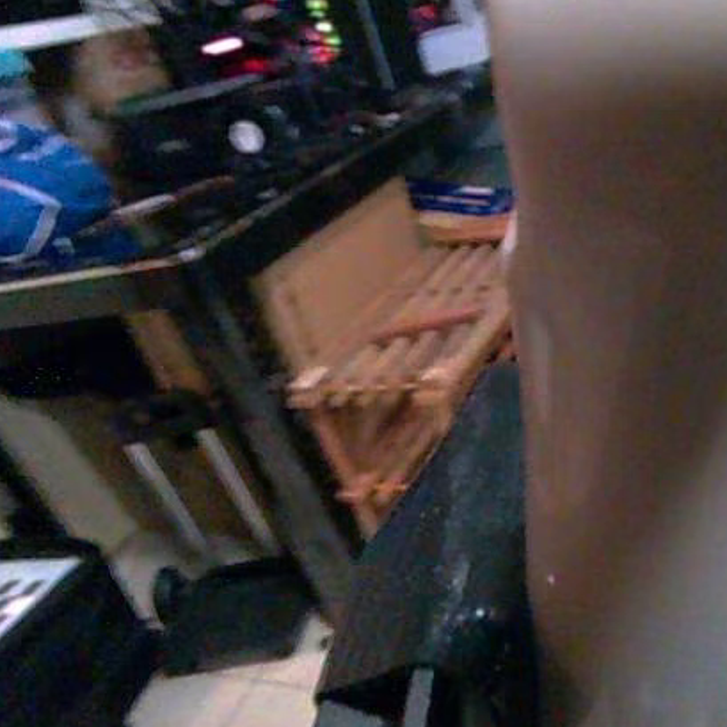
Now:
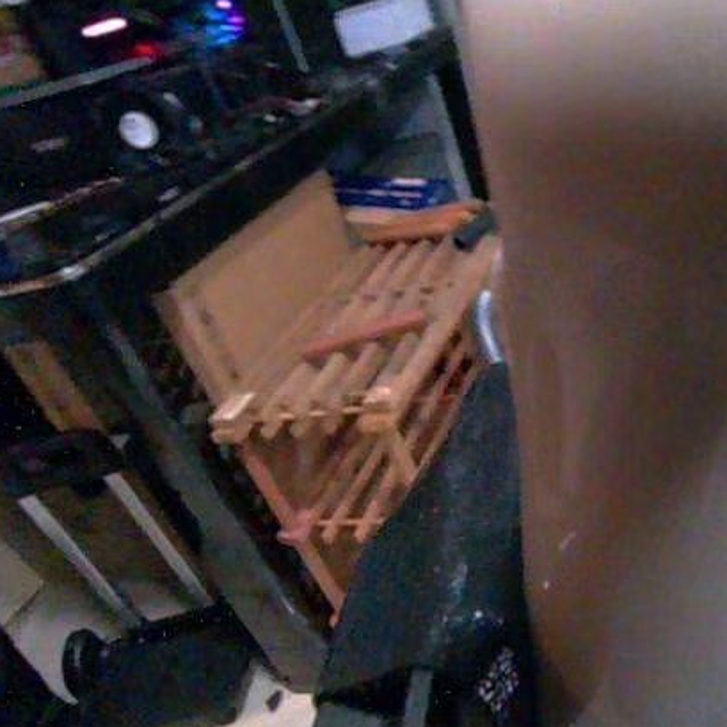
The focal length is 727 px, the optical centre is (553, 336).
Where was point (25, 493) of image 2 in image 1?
[131, 440]
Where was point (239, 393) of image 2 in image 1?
[315, 366]
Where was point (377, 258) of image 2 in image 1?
[442, 258]
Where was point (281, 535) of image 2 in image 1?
[343, 494]
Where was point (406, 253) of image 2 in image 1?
[468, 254]
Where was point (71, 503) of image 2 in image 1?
[169, 453]
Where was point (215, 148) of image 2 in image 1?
[309, 154]
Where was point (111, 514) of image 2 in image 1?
[201, 466]
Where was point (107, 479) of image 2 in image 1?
[201, 433]
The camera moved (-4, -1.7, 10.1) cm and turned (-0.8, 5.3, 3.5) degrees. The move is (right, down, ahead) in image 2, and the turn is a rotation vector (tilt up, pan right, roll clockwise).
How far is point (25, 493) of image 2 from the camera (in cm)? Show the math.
In image 1: (131, 440)
Lens distortion: small
Without the rotation = (131, 440) rotated by (0.8, -5.3, -3.5) degrees = (44, 465)
Shift in y = 465 − 493 = -28 px
Pixels from centre = 465 − 336 = 129 px
Depth = (focal length × move down − pixels from centre × move ahead) / shift = (727 × (-1.7) − 129 × 10.1) / (-28) = (-1235.9 − 1302.9) / (-28) = -2538.8 / (-28) = 90.7 cm
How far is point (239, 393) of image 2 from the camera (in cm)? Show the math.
In image 1: (315, 366)
Lens distortion: small
Without the rotation = (315, 366) rotated by (0.8, -5.3, -3.5) degrees = (240, 374)
Shift in y = 374 − 393 = -19 px
Pixels from centre = 374 − 336 = 38 px
Depth = (focal length × move down − pixels from centre × move ahead) / shift = (727 × (-1.7) − 38 × 10.1) / (-19) = (-1235.9 − 383.8) / (-19) = -1619.7 / (-19) = 85.2 cm
